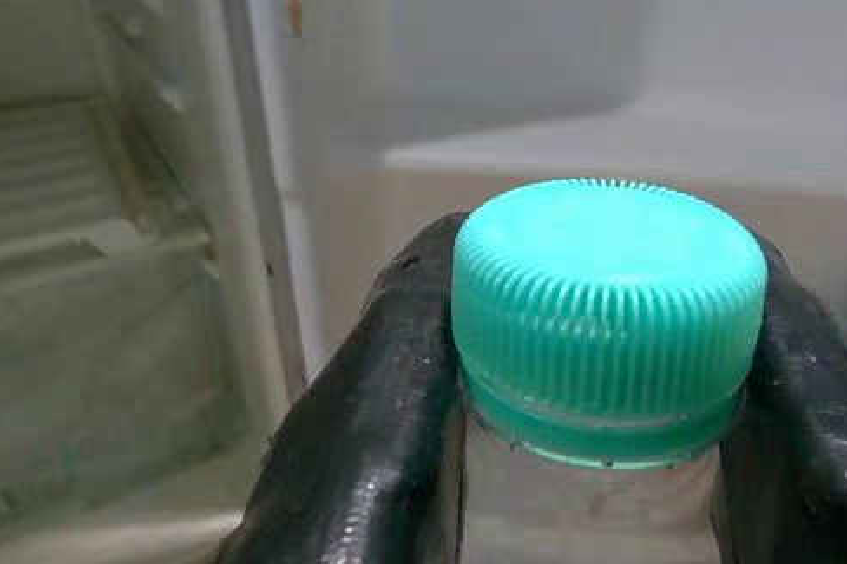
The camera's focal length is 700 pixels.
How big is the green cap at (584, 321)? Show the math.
Actual span: about 2.9 cm
Opposite edges: (452, 312), (757, 333)
Apparent span = sqrt((757 - 452)^2 + (333 - 312)^2) = 306 px
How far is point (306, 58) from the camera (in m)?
0.253
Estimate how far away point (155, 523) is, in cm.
53.9
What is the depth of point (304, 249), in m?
0.276
